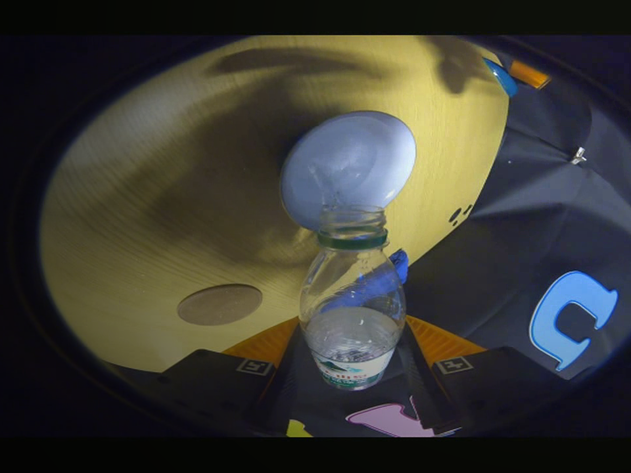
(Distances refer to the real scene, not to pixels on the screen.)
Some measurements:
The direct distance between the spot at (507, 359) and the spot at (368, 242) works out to 95 millimetres.
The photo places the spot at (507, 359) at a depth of 50 millimetres.
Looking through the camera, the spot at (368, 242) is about 96 millimetres away.
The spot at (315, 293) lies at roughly 107 millimetres from the camera.
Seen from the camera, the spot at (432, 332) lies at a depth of 101 millimetres.
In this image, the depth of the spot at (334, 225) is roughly 99 millimetres.
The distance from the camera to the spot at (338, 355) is 102 millimetres.
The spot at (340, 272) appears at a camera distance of 102 millimetres.
